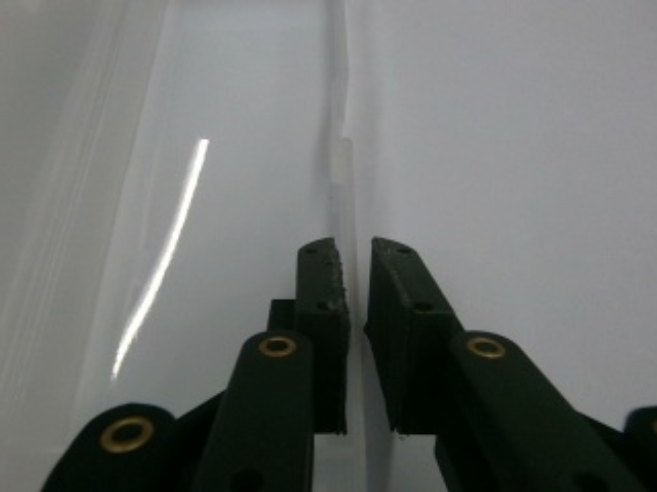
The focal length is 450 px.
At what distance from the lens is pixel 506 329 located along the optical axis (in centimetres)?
11.8

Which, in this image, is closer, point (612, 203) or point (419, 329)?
point (419, 329)

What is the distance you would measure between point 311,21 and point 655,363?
0.520ft

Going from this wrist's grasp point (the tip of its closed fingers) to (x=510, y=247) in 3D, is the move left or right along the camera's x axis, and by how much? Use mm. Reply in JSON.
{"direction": "right", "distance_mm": 46}

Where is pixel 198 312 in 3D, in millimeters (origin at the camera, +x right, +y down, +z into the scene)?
(-36, 18, 121)

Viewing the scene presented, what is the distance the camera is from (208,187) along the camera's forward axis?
0.139m

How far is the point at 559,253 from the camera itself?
127mm

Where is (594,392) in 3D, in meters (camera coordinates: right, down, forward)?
(0.065, 0.036, 0.110)

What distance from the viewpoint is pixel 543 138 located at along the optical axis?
145mm

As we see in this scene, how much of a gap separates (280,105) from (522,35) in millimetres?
95

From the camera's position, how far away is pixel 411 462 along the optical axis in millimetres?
104

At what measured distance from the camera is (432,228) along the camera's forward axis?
13.1 cm

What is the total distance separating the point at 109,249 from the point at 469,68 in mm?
135

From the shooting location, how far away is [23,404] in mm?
96

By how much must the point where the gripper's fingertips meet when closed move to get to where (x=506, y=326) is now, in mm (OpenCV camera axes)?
(41, 14, 4)

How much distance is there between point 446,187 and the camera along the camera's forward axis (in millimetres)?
138

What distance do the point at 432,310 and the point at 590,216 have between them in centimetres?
8.7

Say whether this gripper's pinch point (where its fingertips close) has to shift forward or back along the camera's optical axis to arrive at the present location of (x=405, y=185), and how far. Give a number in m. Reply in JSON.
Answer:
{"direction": "forward", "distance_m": 0.025}

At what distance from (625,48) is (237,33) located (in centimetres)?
14.3

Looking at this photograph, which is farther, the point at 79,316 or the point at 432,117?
the point at 432,117

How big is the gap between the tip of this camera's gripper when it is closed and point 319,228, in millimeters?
23

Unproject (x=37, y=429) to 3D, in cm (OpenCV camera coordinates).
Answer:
(-6.3, 4.0, 9.3)

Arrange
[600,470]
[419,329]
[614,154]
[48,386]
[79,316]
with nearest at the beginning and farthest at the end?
[600,470] → [419,329] → [48,386] → [79,316] → [614,154]

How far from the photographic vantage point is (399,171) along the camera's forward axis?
0.462ft

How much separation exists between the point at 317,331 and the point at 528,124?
0.375ft

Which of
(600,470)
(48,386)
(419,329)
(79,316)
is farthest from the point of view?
(79,316)
